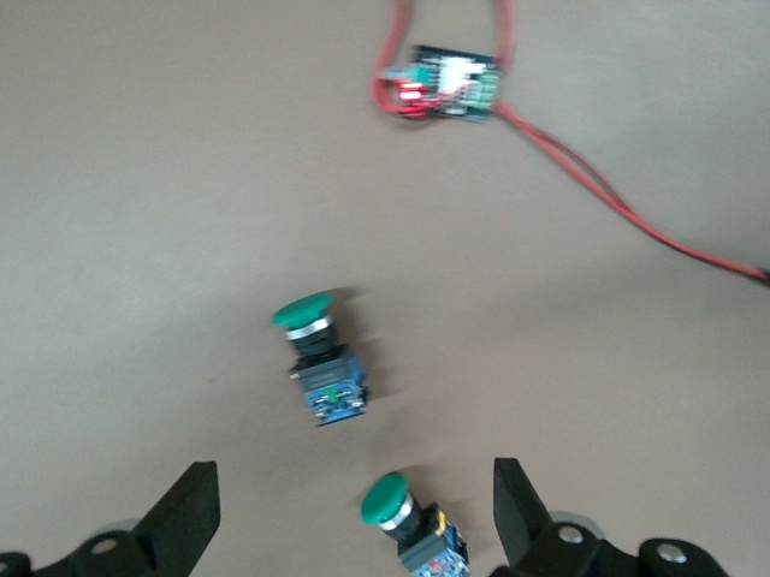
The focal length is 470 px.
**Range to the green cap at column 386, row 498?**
About 30.9 cm

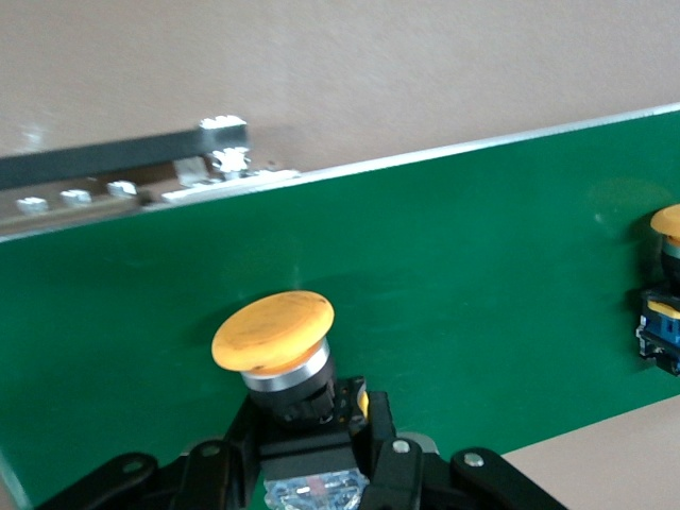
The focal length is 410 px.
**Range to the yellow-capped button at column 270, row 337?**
About 12.7 cm

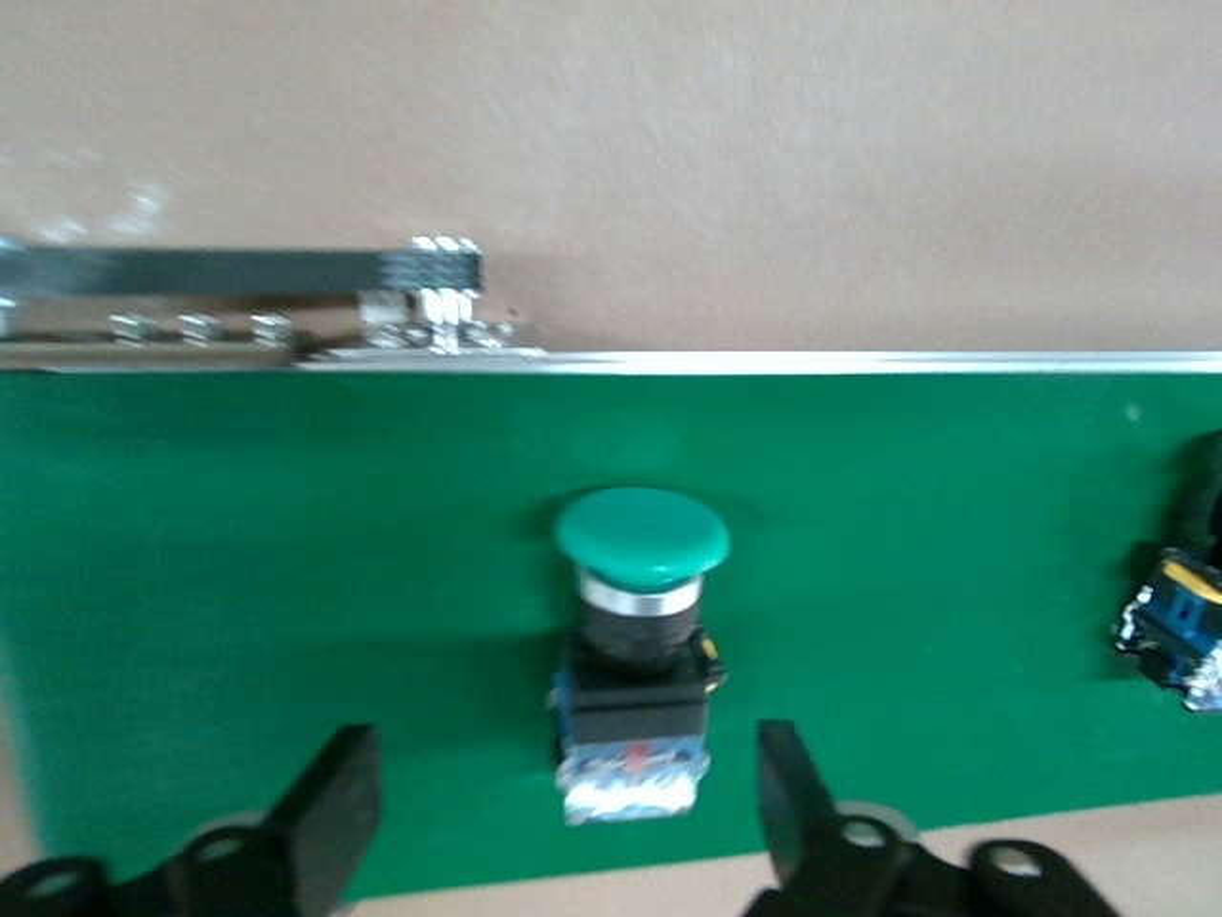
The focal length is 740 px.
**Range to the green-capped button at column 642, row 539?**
About 17.1 cm

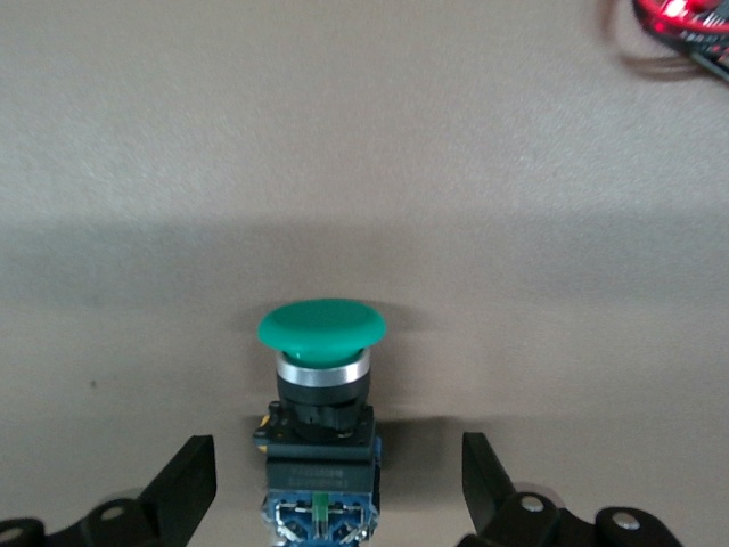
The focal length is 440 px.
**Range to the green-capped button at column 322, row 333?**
About 12.9 cm

